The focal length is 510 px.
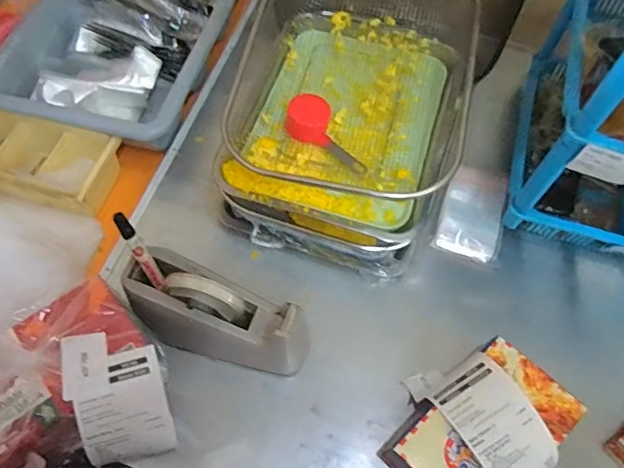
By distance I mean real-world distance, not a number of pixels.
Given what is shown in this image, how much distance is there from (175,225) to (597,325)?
555mm

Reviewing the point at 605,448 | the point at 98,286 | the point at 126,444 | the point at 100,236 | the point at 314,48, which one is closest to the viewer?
the point at 126,444

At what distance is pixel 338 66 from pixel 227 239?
0.928 ft

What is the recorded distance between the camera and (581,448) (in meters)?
0.553

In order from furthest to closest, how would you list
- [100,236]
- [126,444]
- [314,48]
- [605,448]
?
[314,48], [100,236], [605,448], [126,444]

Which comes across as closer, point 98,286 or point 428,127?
point 98,286

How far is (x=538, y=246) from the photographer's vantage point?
0.668 metres

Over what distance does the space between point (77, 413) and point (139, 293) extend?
0.130m

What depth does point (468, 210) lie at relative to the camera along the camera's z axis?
2.252ft

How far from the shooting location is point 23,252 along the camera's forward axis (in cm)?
62.2

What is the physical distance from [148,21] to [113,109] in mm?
176

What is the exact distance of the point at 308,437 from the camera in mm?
527

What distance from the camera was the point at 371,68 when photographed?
0.716m

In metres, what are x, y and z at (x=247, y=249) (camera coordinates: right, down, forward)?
(-0.085, 0.022, 0.645)

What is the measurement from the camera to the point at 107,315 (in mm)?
470

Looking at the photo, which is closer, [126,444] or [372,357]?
[126,444]

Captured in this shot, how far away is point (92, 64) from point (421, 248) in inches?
20.28

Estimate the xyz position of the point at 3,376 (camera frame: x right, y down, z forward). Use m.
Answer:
(-0.275, 0.127, 0.423)

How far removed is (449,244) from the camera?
0.649 m

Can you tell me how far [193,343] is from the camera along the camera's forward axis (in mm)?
531

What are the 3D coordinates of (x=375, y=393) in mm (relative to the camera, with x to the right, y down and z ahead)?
(75, 193, 596)

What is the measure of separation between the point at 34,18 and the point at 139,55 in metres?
0.200

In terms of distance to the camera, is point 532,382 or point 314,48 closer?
point 532,382
